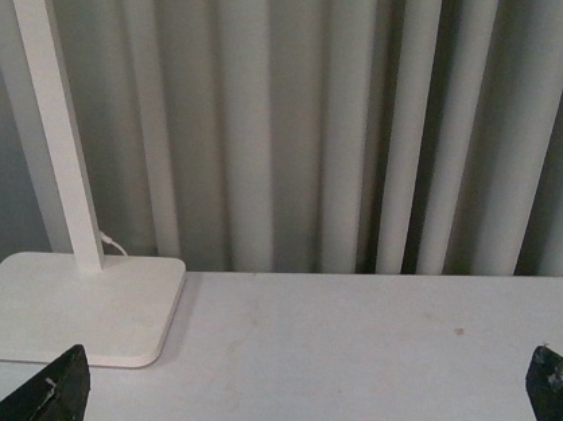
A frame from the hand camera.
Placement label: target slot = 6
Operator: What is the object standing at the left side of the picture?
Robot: It appears to be a white stand with a flat, rounded base and an upright post, possibly a lamp.
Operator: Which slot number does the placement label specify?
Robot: Slot 6.
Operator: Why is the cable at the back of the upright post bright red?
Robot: The cable is white, not red.
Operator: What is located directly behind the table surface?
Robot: Grey curtain-like vertical folds.
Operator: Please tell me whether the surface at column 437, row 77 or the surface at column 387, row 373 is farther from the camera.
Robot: The surface at column 437, row 77.
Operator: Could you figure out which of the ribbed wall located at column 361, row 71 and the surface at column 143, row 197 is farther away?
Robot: The surface at column 143, row 197, I'd say.
